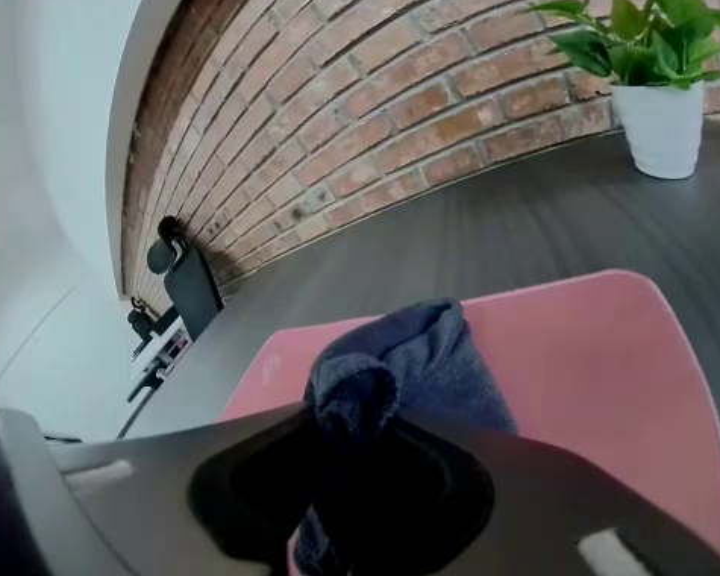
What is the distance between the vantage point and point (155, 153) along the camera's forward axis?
1.835 ft

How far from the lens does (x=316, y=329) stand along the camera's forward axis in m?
0.270

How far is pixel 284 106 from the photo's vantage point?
0.383 meters

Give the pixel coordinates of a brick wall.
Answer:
[499,47]

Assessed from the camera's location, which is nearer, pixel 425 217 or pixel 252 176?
pixel 425 217

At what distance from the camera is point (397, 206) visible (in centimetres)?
44.5

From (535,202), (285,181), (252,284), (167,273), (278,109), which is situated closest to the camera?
(535,202)

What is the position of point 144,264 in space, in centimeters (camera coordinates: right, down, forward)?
(-155.9, -17.4, 127.7)

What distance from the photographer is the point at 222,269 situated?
0.886 m

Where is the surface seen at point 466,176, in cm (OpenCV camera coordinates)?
(19.2, -20.0, 37.2)

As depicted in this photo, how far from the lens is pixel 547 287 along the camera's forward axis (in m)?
0.143

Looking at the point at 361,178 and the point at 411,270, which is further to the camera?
the point at 361,178

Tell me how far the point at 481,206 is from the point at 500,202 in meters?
0.026

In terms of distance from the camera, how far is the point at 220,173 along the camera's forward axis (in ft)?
1.797

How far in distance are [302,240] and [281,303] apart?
0.278 m

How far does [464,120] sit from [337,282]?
0.341 metres

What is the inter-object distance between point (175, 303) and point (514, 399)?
129.2cm

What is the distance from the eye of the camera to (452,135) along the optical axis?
0.338 metres
